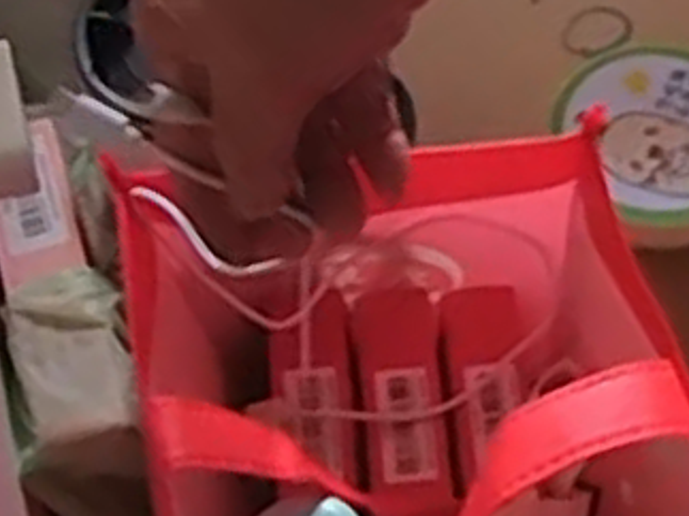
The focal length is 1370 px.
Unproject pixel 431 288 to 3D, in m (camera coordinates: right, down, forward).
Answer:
(0.036, 0.012, 0.564)

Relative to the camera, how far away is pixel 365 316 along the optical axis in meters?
0.567

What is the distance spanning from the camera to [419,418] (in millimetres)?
537

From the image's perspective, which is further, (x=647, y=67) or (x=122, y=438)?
(x=647, y=67)

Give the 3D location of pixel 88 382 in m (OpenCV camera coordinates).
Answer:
(-0.092, 0.045, 0.498)

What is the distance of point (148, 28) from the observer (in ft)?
1.090

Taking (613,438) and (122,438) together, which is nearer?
(613,438)

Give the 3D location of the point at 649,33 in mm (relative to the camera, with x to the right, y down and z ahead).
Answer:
(155, -114, 693)

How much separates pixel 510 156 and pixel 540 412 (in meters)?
0.089

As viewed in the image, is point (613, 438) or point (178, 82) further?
point (613, 438)

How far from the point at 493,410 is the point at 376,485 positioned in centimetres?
5.3

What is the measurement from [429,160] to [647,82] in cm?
24.1

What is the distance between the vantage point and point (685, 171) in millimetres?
620

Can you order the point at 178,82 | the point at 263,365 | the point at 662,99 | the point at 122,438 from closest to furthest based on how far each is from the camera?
1. the point at 178,82
2. the point at 122,438
3. the point at 263,365
4. the point at 662,99

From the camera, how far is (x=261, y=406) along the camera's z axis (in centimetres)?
54.0

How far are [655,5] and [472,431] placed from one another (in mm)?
275

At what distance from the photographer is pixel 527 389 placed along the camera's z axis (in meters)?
0.533

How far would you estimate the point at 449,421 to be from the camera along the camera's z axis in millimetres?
535

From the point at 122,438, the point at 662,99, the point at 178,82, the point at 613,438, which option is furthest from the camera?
the point at 662,99

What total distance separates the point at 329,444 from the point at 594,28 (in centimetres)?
27.8

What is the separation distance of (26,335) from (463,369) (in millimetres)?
168

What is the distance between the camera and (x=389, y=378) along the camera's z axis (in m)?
0.546

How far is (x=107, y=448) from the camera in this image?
19.31 inches
